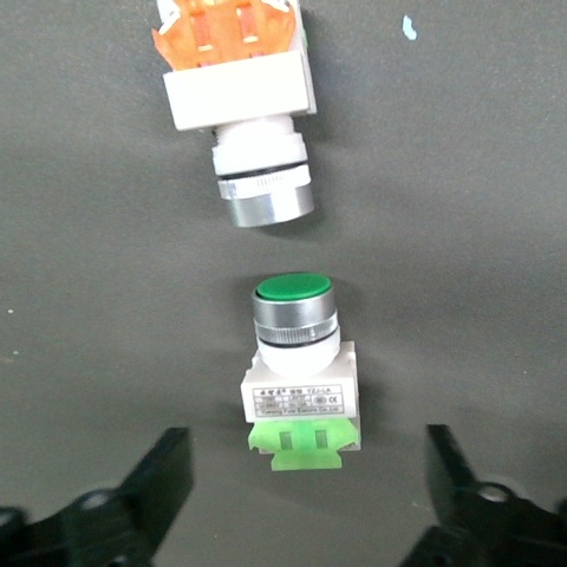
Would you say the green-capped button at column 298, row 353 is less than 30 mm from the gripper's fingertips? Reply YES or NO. NO
